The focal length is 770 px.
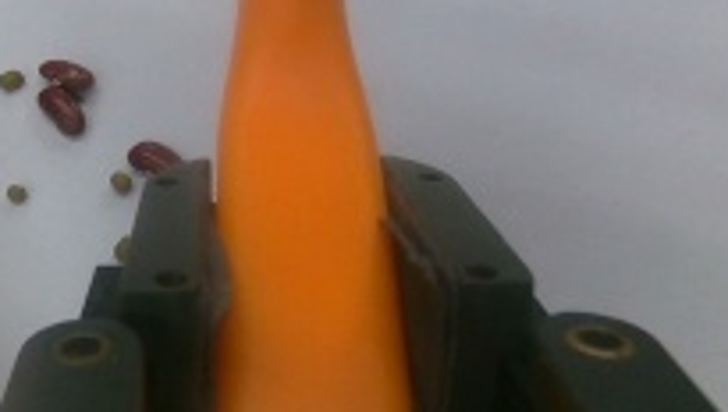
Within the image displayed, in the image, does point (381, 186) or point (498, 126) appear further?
point (498, 126)

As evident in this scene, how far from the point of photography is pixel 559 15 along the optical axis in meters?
0.206

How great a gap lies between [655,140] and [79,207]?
13.3 centimetres

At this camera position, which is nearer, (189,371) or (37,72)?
(189,371)

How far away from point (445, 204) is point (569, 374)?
0.099ft

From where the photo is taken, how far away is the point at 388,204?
9.7 cm

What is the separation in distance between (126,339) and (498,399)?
3.7 centimetres

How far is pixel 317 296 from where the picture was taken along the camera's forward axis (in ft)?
0.282

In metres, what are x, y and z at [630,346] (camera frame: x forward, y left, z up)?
(0.074, -0.023, -0.012)

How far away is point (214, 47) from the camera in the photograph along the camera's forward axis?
7.52 inches

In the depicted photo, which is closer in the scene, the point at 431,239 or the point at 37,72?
the point at 431,239

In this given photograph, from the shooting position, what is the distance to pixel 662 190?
18.5 cm

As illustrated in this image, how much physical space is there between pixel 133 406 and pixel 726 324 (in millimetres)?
144

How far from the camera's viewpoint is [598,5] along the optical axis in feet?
0.686

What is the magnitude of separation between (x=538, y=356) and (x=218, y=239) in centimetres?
3.8

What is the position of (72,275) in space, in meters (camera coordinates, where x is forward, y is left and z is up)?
(0.159, 0.063, -0.015)

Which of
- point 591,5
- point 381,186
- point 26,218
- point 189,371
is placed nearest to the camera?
point 189,371

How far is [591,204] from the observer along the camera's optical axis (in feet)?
0.597

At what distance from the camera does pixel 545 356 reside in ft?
0.235

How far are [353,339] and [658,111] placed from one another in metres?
0.135

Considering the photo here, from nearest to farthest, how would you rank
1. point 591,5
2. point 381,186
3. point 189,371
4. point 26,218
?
1. point 189,371
2. point 381,186
3. point 26,218
4. point 591,5

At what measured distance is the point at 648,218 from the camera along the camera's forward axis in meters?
0.182

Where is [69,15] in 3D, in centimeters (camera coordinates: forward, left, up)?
(19.1, 7.7, 5.0)
